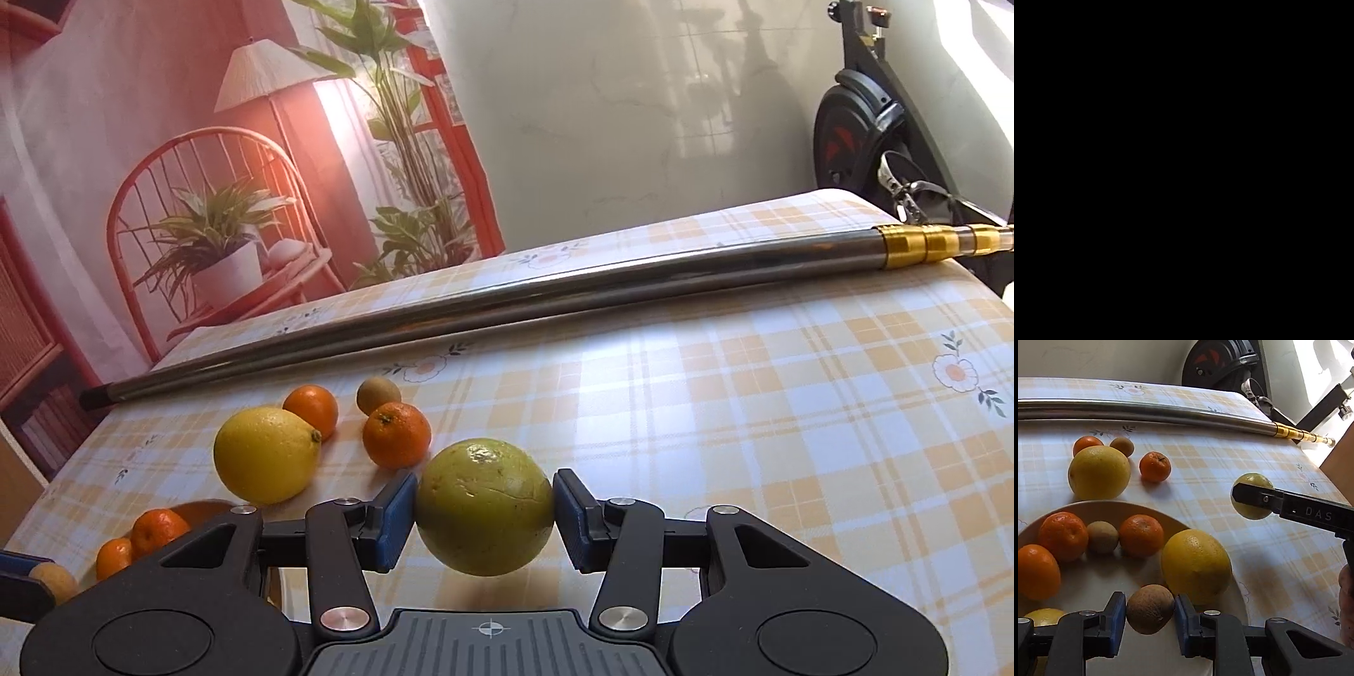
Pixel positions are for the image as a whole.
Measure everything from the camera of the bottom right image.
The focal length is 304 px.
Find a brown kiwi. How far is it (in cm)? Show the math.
Position in the image: (1149, 612)
Edges: (1131, 627), (1168, 590)
Span in pixels = sqrt((1168 - 1131)^2 + (627 - 590)^2) = 52 px
Actual span: about 2.4 cm
Distance from the camera = focal length * actual span / span in pixels = 304 * 2.4 / 52 = 14.0 cm
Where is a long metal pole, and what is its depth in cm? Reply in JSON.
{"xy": [1072, 410], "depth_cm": 36.3}
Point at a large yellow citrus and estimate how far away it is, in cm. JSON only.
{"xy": [1196, 566], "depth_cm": 21.6}
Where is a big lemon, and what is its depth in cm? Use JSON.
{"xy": [1099, 473], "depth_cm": 26.3}
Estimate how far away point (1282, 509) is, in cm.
24.6
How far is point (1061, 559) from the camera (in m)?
0.218
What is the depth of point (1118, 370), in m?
1.443
